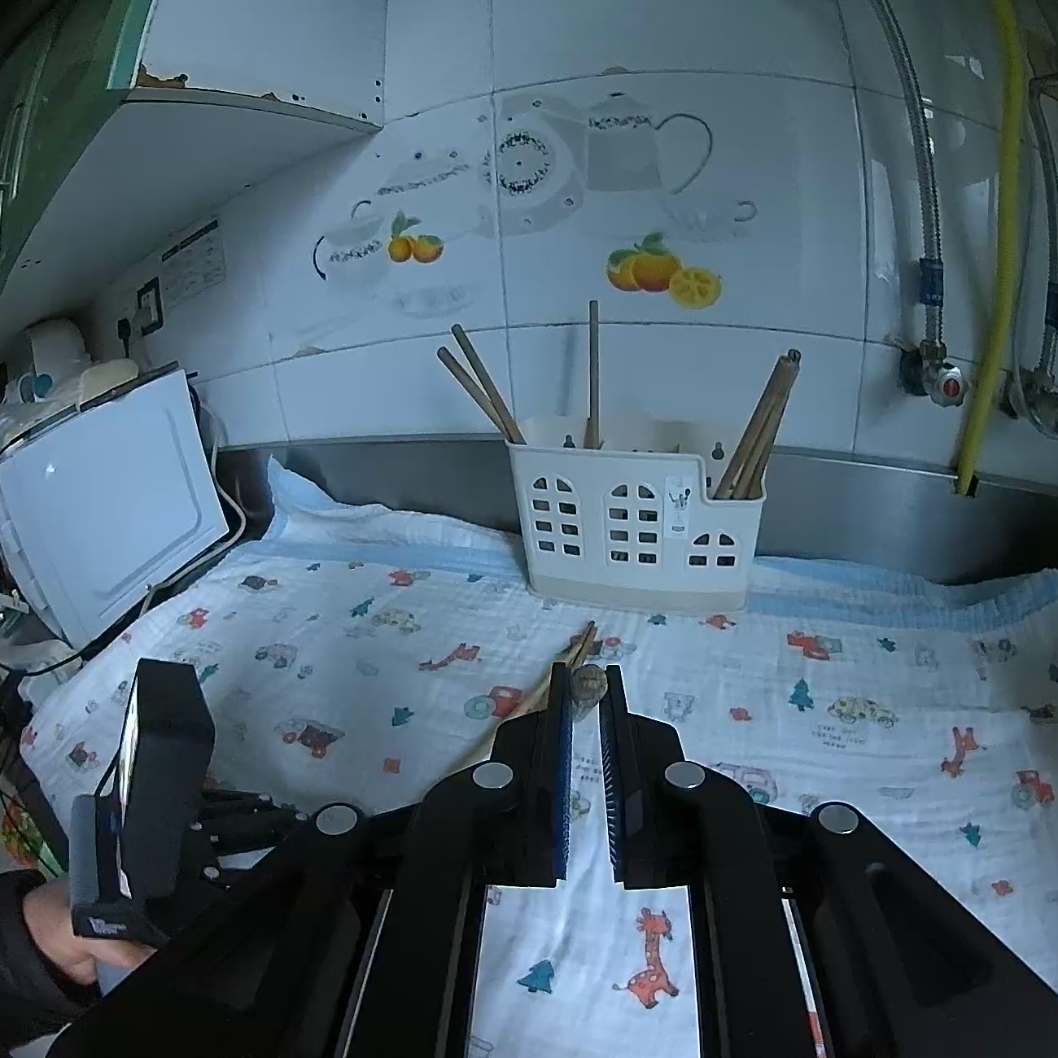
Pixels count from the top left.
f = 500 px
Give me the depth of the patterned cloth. 15.3 in
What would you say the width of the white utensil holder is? 7.3 in
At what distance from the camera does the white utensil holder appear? 14.8 in
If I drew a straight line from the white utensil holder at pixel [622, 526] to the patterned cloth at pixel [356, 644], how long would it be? 9.4 in
